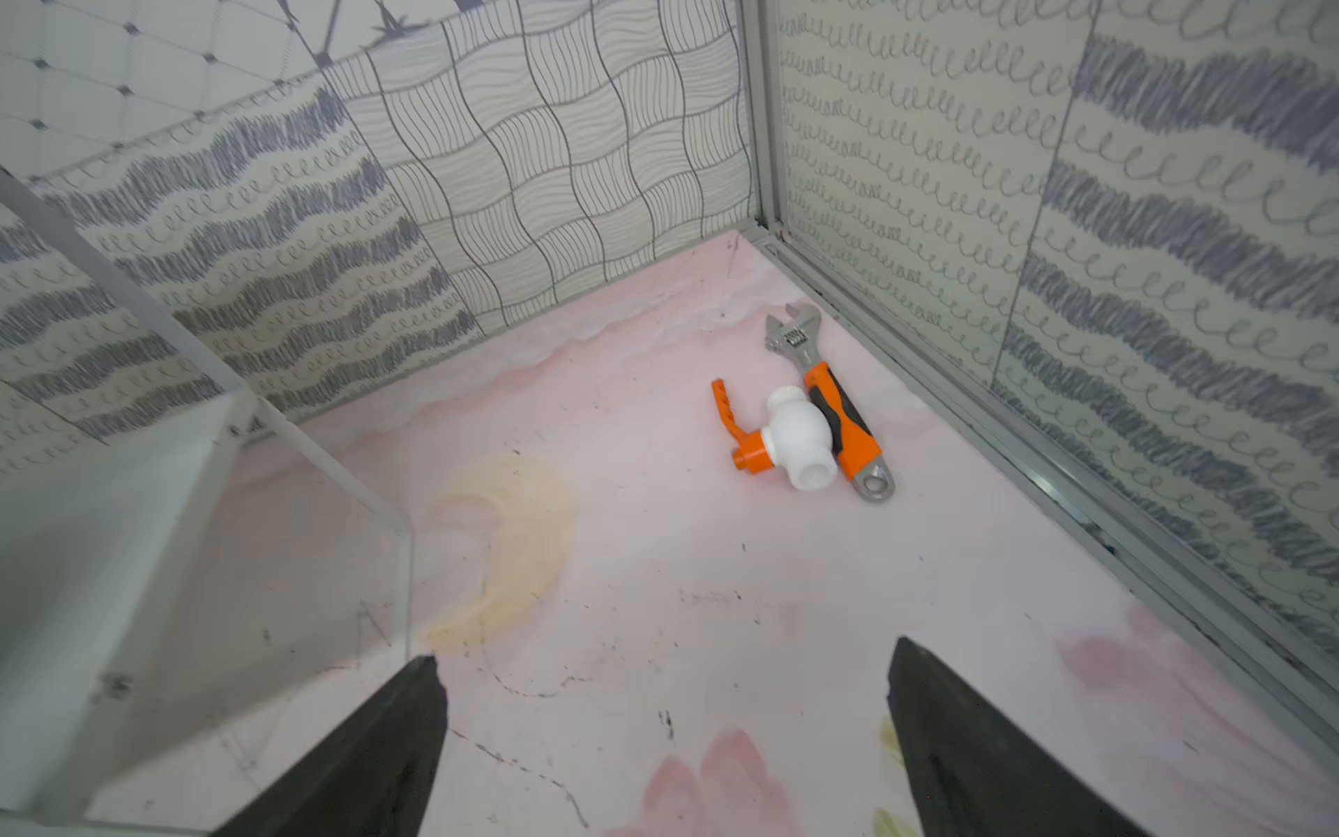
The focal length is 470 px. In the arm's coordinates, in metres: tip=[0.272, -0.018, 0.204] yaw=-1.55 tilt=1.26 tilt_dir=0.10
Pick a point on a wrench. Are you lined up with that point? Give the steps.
Wrench: pixel (833, 392)
Where the gripper would land if it went straight down: (764, 813)
Gap right in the image ≈ 0.088 m
Gap up in the image ≈ 0.231 m
Image right, in the arm's axes = (cos(yaw), sin(yaw)) = (cos(-1.55), sin(-1.55)) = (0.021, -1.000)
Image up, in the arm's axes = (-sin(yaw), cos(yaw)) = (1.000, 0.021)
Move = gap right × image right + gap up × image up = 0.088 × (0.021, -1.000) + 0.231 × (1.000, 0.021) = (0.233, -0.083) m
Target = tip + move = (0.272, -0.018) + (0.233, -0.083) = (0.505, -0.101) m
Length of the move = √(0.233² + (-0.083)²) = 0.247 m
Lined up (within 0.02 m)? 0.247 ≥ 0.02, so no
